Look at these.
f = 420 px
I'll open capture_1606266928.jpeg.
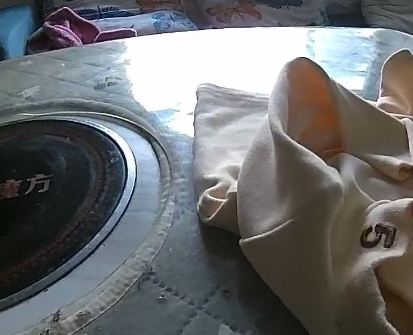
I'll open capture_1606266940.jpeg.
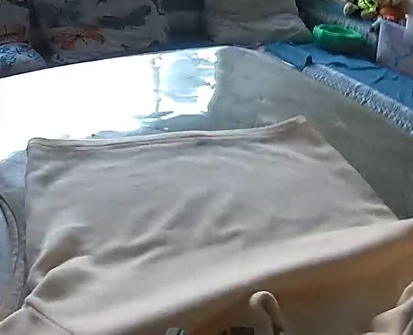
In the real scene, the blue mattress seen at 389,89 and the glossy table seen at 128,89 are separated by 149.6 cm, point to point.
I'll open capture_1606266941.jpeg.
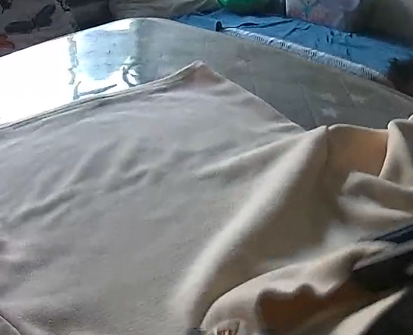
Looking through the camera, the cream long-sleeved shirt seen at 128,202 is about 23.6 cm away.
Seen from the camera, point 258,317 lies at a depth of 15.1 cm.
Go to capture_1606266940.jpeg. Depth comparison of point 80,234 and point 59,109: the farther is point 59,109.
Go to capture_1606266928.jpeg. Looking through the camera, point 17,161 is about 32.9 cm away.
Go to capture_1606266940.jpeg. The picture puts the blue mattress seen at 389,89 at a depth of 170.4 cm.
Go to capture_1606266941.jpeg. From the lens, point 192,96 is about 39.5 cm away.
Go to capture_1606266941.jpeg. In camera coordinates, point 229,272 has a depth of 18.7 cm.
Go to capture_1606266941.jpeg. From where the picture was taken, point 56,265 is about 19.2 cm away.
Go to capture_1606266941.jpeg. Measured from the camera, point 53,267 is 19.0 cm away.
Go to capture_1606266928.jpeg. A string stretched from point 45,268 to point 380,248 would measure 18.4 cm.
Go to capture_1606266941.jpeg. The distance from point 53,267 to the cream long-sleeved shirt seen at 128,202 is 6.2 cm.
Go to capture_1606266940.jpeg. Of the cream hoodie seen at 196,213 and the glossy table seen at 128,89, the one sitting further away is the glossy table.
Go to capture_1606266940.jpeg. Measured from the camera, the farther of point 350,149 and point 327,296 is point 350,149.
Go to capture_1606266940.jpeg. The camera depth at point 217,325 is 19.8 cm.
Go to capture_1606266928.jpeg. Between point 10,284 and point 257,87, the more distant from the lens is point 257,87.
